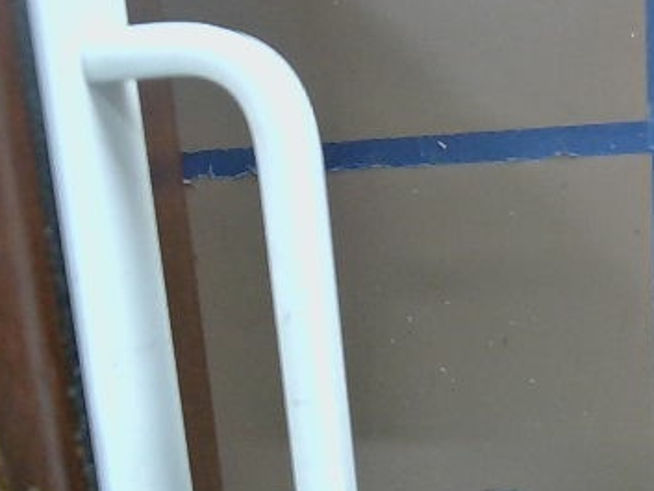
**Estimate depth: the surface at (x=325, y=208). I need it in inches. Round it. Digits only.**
6

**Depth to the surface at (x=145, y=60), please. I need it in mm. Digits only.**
129

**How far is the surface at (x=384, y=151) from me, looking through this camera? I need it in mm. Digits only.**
278

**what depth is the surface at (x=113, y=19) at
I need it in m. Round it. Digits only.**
0.13

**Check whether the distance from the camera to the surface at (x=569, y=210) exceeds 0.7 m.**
no

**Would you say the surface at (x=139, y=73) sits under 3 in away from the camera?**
no

